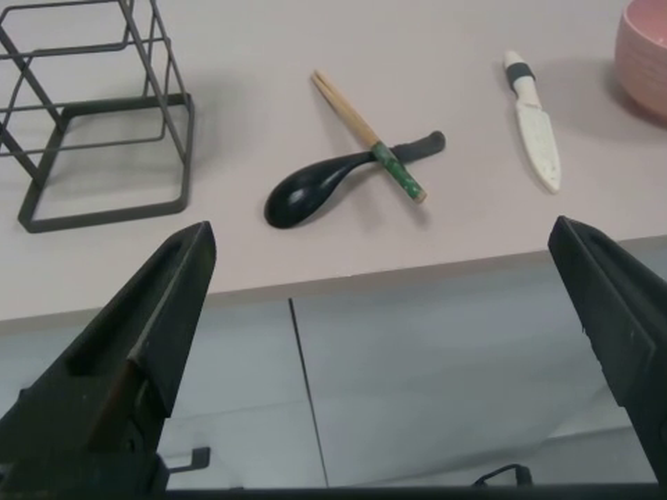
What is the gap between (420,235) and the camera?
32.8cm

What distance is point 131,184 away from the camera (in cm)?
37.1

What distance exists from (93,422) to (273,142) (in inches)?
14.01

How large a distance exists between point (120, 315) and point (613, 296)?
0.100 meters

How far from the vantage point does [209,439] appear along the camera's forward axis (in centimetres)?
56.7

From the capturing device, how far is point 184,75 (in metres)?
0.485

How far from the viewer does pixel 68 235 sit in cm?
33.7

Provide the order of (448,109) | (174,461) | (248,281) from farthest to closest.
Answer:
1. (174,461)
2. (448,109)
3. (248,281)

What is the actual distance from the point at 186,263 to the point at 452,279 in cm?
26.9

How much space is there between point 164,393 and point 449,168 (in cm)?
32.8

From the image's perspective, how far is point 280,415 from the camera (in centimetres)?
53.1

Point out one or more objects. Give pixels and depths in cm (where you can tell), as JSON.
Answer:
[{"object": "white knife", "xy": [534, 118], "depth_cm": 40.5}, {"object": "black spoon", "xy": [325, 175], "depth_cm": 33.2}, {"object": "black wire rack", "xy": [75, 113]}]

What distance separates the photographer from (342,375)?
1.524ft

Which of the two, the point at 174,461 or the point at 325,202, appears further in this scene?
the point at 174,461

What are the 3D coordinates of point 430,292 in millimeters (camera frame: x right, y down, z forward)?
(76, 33, 355)

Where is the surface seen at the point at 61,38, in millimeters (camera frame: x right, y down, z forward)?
(-317, -248, 542)

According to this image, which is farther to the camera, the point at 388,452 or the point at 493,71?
the point at 388,452

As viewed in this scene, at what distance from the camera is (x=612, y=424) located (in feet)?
3.238
